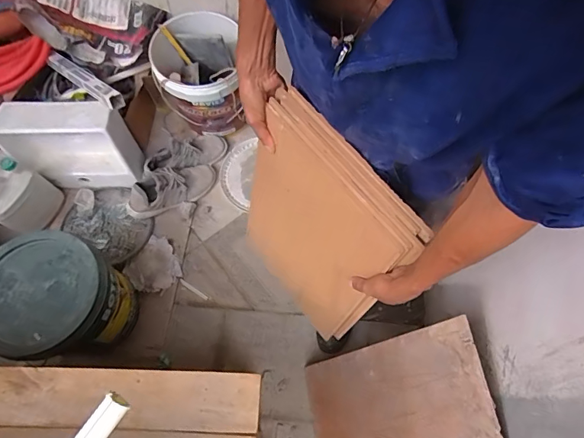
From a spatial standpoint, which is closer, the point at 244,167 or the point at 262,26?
the point at 262,26

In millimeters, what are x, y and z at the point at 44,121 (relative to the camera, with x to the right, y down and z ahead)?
(-699, -277, 1264)

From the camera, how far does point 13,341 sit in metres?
1.017

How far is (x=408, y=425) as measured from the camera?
2.792ft

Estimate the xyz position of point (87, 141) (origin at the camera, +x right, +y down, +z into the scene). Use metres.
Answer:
(-0.691, -0.265, 1.500)

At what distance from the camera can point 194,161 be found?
147.8 cm

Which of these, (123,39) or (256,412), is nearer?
(256,412)

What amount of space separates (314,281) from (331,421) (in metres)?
0.545

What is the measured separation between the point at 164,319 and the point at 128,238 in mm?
304

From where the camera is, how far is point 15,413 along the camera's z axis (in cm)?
68.2

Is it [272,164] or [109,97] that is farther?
[109,97]

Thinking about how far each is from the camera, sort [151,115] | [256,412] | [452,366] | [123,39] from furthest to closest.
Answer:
[151,115]
[123,39]
[452,366]
[256,412]

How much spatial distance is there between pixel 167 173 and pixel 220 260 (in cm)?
33.4

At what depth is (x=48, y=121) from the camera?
4.141 ft

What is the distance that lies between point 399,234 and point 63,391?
0.577 meters

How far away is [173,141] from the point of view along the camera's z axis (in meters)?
1.442

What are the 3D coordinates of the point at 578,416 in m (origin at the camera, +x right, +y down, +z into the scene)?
(0.354, 0.245, 0.496)

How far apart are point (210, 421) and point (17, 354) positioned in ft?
2.011

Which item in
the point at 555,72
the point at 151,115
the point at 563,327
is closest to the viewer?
the point at 555,72

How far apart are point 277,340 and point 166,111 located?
0.948m

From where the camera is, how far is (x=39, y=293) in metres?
1.065

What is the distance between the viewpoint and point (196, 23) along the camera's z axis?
1375 mm

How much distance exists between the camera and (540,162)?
0.922 ft
